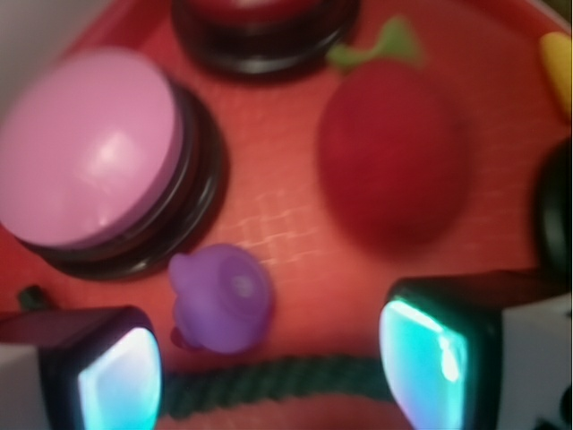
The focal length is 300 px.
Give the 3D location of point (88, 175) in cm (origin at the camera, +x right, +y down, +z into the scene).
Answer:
(-5.5, -1.3, 8.6)

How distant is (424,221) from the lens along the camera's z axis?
76mm

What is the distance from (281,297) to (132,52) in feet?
0.449

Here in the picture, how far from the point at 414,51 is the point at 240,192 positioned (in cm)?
7.8

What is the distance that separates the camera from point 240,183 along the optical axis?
0.382 feet

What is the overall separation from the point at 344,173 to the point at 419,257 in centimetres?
4.7

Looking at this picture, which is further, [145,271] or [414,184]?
[145,271]

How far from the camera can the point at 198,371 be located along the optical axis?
0.100 m

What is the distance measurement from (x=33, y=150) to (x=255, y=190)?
7.6 centimetres

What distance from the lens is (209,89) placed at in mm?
129

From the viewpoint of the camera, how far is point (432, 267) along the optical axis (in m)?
0.103

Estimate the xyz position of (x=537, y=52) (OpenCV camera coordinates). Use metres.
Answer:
(0.127, -0.080, 0.123)

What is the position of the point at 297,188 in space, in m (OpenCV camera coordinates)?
(0.010, -0.012, 0.114)

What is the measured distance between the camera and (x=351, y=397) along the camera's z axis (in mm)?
94

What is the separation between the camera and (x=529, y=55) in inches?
4.84

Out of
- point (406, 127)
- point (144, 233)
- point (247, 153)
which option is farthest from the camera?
point (247, 153)

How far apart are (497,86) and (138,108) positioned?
5.70 inches

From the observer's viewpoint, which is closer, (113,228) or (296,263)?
(113,228)

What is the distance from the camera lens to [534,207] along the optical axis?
3.99 inches

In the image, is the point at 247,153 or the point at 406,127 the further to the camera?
the point at 247,153

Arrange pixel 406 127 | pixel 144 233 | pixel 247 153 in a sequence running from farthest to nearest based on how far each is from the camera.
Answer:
pixel 247 153, pixel 144 233, pixel 406 127

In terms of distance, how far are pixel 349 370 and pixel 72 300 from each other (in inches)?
4.11

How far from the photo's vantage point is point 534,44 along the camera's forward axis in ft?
0.408
